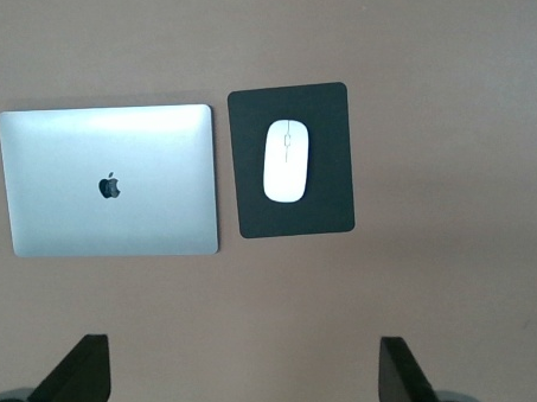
If this shot were printed on clear film and looked at from the back, would the silver laptop appear on the left or right of the white mouse?
a) right
b) left
Answer: a
Rotate this picture by 180°. Which side is the white mouse on relative to the silver laptop, right or left?
a) left
b) right
Answer: a
